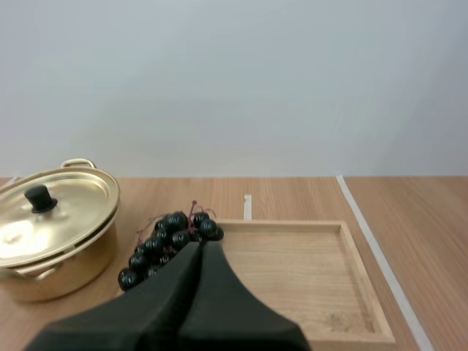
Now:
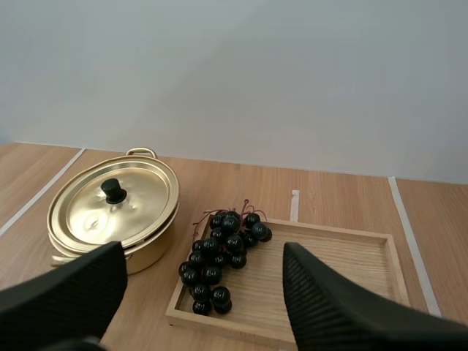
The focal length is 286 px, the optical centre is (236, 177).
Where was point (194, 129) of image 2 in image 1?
[138, 143]
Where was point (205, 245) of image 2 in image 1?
[148, 245]
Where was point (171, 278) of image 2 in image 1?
[111, 294]
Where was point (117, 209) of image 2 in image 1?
[45, 219]
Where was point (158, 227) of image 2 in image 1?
[92, 231]
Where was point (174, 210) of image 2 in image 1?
[112, 215]
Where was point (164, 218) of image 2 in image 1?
[99, 222]
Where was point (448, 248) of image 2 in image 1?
[399, 230]
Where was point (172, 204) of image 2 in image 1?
[110, 208]
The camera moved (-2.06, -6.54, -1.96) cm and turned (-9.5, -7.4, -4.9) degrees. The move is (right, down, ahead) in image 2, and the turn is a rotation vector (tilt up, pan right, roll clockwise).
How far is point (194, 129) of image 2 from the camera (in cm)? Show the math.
Match in image 1: (138, 143)
Lens distortion: small
With the camera's turn undone = (138, 143) rotated by (9.5, 7.4, 4.9) degrees = (180, 89)
Shift in y = 89 - 129 = -40 px
Pixels from centre = 89 - 177 = -88 px
Depth = (focal length * move down - pixels from centre * move ahead) / shift = (286 * (-6.54) - (-88) * (-1.96)) / (-40) = (-1870.44 - 172.48) / (-40) = -2042.92 / (-40) = 51.1 cm
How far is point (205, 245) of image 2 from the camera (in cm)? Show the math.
Match in image 1: (148, 245)
Lens distortion: small
With the camera's turn undone = (148, 245) rotated by (9.5, 7.4, 4.9) degrees = (185, 189)
Shift in y = 189 - 245 = -56 px
Pixels from centre = 189 - 177 = 12 px
Depth = (focal length * move down - pixels from centre * move ahead) / shift = (286 * (-6.54) - 12 * (-1.96)) / (-56) = (-1870.44 - (-23.52)) / (-56) = -1846.92 / (-56) = 33.0 cm
